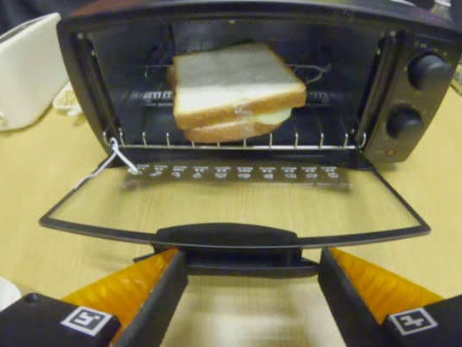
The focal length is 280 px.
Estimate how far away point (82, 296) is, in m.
0.078
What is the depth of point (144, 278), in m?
0.107
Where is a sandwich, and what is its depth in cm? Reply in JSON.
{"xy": [239, 90], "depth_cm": 21.4}
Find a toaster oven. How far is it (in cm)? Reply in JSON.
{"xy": [372, 51], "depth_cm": 20.3}
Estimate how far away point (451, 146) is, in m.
0.315
